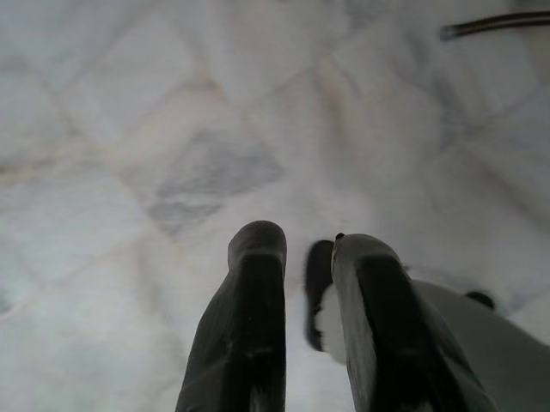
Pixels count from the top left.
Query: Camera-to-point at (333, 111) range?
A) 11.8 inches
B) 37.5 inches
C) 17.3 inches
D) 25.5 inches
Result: D
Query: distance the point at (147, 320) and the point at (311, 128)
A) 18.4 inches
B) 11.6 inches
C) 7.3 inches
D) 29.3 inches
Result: A
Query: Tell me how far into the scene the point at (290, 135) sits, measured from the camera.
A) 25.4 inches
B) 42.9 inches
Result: A
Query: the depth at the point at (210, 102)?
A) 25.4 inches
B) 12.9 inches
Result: A
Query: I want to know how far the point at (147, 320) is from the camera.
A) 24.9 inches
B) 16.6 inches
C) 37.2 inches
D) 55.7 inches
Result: A
